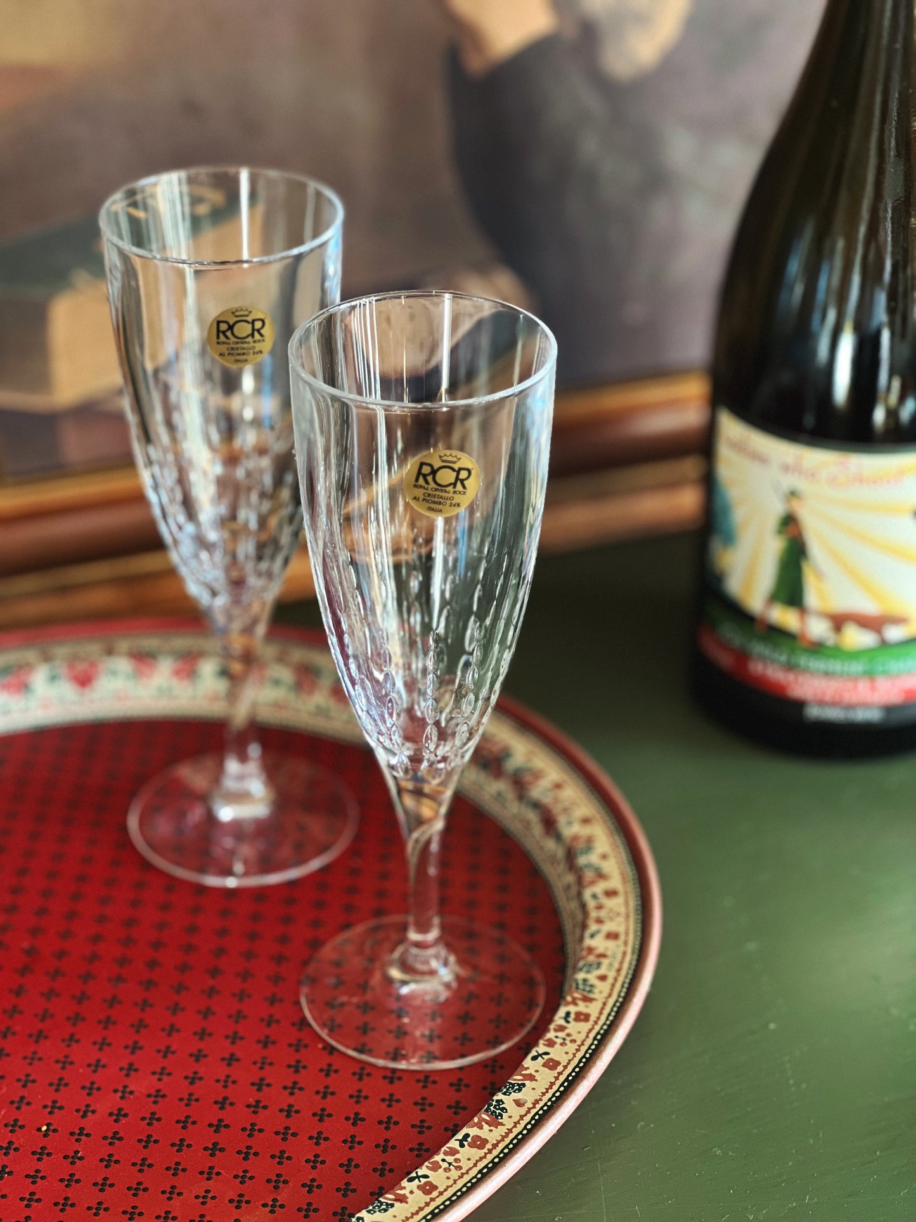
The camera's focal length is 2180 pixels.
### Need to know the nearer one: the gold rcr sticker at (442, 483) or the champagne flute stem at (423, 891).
the gold rcr sticker

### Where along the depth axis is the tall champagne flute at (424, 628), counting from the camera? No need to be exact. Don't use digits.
fifty-four centimetres

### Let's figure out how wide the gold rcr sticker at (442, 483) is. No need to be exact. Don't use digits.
two centimetres

